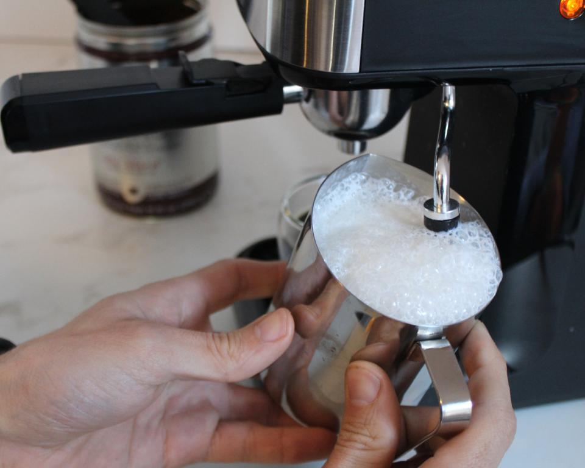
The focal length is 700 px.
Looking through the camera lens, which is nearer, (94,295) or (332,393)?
(332,393)

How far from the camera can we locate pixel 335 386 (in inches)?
14.1

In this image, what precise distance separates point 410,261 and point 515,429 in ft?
0.37

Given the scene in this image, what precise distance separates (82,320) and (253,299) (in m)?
0.13

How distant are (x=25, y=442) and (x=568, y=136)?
33 cm

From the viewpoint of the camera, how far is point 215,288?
475 mm

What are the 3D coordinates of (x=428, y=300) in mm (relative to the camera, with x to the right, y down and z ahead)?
(59, 29, 306)

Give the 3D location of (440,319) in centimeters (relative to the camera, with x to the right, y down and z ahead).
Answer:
(6, 4, 31)

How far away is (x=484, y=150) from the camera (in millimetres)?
388

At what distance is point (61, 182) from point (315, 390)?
380 millimetres

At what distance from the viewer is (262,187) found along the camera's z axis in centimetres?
65

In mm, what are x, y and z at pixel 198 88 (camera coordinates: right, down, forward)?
(-49, -76, 370)

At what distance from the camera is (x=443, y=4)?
282mm

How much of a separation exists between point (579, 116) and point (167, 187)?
0.33 meters

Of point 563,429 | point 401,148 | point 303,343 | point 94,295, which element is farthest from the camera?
point 401,148

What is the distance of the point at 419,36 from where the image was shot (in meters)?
0.29

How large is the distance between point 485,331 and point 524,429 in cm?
11

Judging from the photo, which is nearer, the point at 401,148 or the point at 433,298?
the point at 433,298

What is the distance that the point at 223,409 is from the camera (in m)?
0.46

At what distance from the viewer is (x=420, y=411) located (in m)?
0.36

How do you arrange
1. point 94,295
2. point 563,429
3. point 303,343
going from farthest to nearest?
point 94,295 > point 563,429 > point 303,343

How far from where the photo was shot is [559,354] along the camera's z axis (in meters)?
0.42

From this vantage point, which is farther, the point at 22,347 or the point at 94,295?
the point at 94,295
